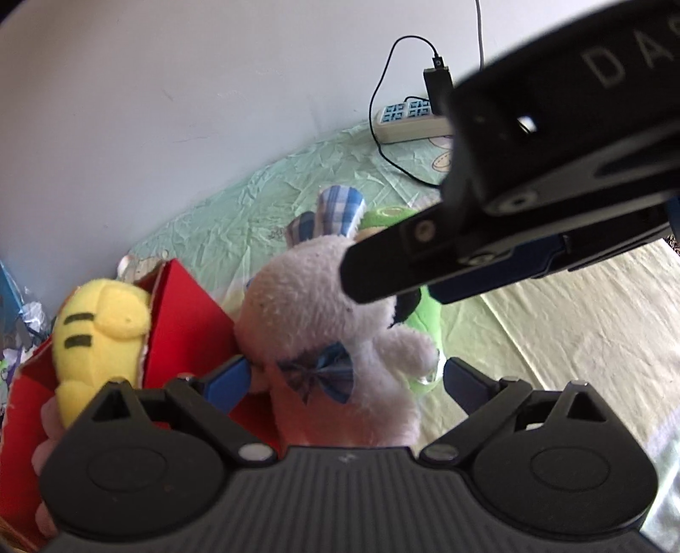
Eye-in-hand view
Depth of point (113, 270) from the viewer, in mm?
~654 mm

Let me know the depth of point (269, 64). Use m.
~0.449 m

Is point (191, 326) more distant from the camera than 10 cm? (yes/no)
Yes

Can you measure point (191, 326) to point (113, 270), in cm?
~70.1 cm

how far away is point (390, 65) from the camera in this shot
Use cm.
~48.7 cm

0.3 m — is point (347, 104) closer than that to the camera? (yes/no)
No

